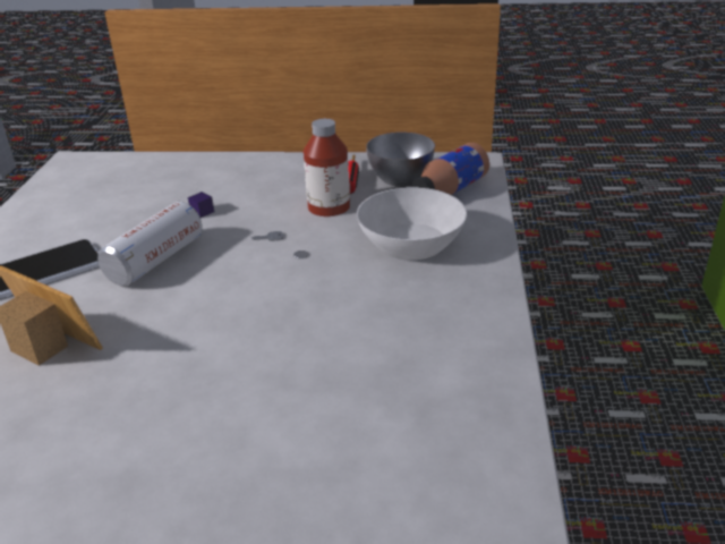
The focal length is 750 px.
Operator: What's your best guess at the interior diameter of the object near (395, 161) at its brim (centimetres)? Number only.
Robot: 10
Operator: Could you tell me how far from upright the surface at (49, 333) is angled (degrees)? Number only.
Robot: 0
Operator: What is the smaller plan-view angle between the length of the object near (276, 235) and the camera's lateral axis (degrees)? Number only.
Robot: 7
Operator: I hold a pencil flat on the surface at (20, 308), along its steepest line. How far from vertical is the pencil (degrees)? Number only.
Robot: 90
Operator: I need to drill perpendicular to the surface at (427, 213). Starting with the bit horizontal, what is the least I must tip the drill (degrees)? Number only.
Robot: 36
